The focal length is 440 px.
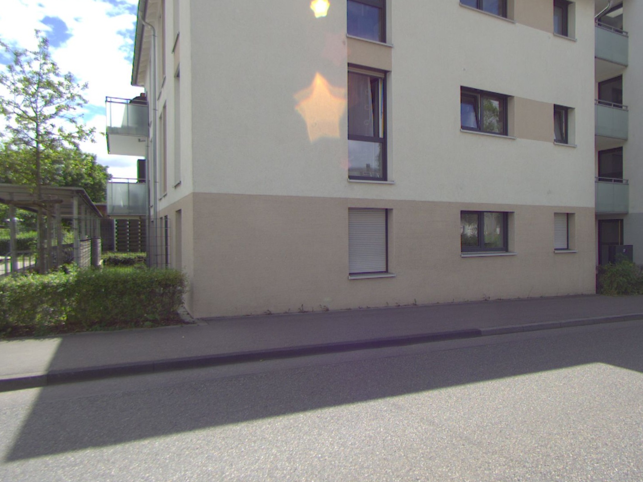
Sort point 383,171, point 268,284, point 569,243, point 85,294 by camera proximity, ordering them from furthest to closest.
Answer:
point 569,243, point 383,171, point 268,284, point 85,294

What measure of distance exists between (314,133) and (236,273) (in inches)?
118

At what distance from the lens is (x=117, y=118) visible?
16.6 m

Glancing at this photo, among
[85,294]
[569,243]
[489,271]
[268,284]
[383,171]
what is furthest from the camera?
[569,243]

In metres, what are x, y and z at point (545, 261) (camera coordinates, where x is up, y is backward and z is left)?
(-0.52, -11.46, -6.02)

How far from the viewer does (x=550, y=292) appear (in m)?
11.5

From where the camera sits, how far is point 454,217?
33.2 ft

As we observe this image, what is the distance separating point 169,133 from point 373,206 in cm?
468

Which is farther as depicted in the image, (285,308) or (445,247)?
(445,247)

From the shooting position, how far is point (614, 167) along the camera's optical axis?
19373mm

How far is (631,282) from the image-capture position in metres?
12.6

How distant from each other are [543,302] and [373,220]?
4.29 m

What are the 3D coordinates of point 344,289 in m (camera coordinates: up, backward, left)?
(-0.94, -8.92, -0.48)

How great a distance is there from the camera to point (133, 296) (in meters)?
7.16

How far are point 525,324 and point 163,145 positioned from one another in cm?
986

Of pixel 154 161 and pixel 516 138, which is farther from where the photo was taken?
pixel 154 161

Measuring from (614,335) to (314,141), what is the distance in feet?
20.4

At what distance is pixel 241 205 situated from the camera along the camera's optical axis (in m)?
8.02

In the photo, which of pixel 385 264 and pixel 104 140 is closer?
pixel 385 264

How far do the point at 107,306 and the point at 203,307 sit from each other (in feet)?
4.81

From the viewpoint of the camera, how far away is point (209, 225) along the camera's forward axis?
7771 millimetres

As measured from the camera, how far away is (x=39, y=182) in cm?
925

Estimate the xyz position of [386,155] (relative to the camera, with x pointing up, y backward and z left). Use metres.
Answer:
(1.76, -9.36, -1.41)
